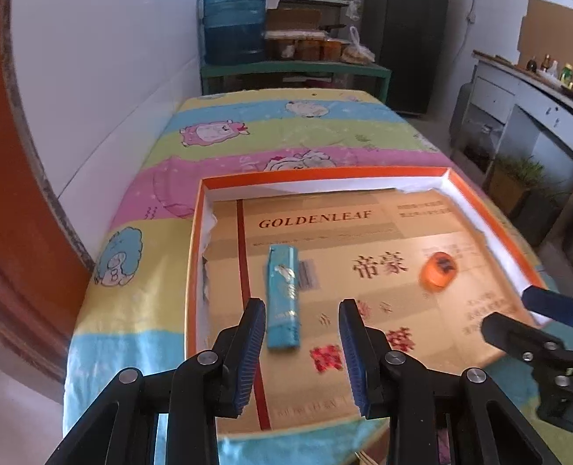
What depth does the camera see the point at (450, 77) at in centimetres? The camera is 172.5 cm from the point at (450, 77).
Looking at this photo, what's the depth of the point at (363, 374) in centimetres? Looks like 7.2 cm.
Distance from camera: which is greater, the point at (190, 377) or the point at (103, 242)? Looks like the point at (103, 242).
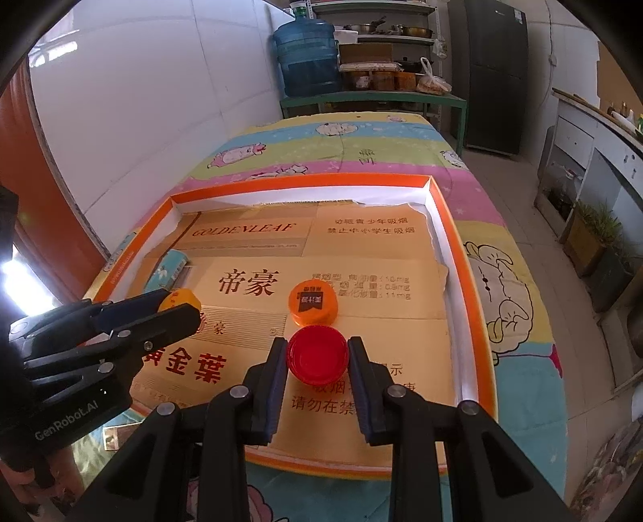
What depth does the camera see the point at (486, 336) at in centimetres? The camera is 9.8 cm from the point at (486, 336).
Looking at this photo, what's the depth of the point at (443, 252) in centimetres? Looks like 16.7 cm.
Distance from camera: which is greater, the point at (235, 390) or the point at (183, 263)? Looks like the point at (183, 263).
